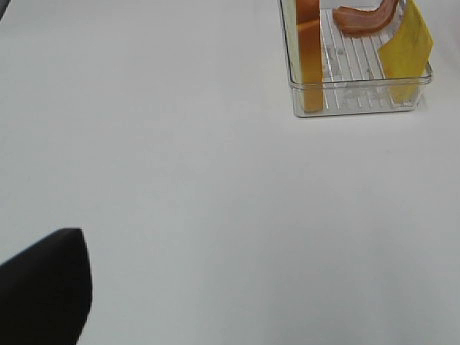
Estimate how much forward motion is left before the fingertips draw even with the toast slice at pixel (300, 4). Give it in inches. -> approx. 12.6 in
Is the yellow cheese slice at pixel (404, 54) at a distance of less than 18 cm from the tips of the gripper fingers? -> no
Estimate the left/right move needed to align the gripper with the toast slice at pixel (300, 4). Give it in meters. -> 0.017 m to the right
